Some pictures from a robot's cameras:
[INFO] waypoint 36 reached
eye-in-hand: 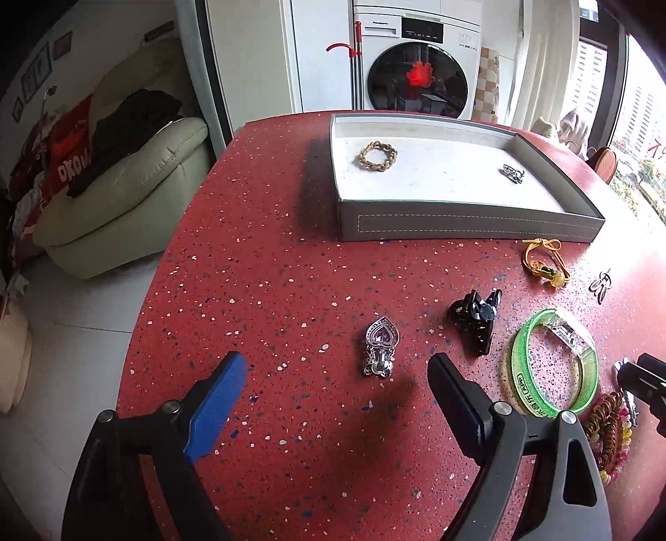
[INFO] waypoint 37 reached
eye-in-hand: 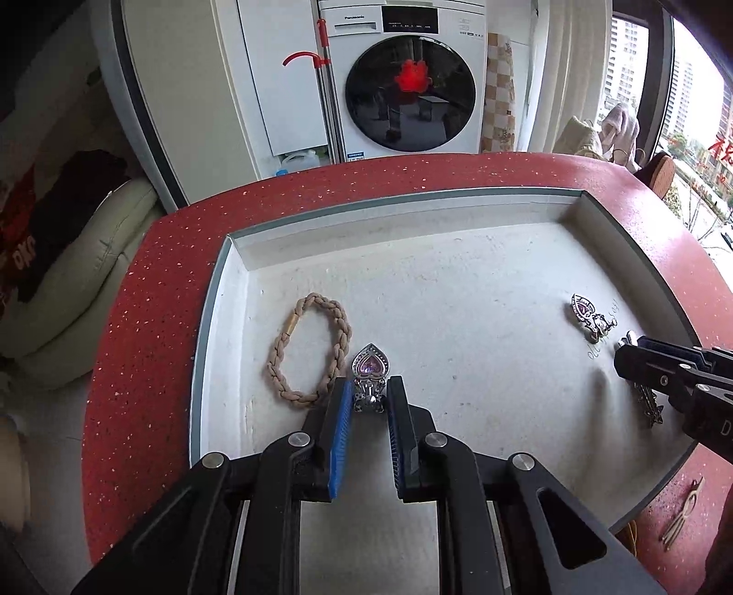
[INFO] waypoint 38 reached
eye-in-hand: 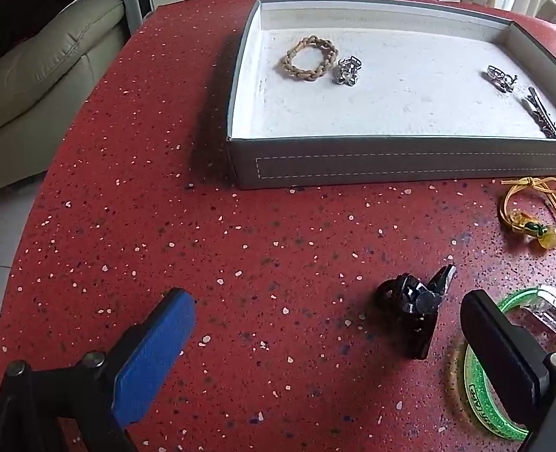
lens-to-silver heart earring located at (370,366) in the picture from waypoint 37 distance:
136 mm
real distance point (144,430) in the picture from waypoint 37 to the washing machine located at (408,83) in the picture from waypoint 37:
1129 mm
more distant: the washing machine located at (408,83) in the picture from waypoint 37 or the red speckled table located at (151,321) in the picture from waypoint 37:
the washing machine
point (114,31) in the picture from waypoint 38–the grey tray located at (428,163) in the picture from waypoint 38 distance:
1035 mm
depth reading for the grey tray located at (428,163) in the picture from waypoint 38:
153 mm
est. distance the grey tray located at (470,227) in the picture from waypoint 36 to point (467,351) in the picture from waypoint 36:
95 mm
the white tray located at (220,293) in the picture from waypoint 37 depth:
146 mm
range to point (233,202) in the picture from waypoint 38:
172 mm
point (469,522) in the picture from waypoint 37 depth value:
45 mm
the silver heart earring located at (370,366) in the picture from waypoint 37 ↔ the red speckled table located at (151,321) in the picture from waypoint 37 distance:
183 mm
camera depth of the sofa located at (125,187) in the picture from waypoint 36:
588 mm
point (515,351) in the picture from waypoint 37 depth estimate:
136 mm
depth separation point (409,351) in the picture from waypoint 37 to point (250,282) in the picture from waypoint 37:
40 mm
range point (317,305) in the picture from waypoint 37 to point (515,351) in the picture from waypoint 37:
115 mm
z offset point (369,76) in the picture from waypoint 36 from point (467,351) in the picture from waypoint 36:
731 mm
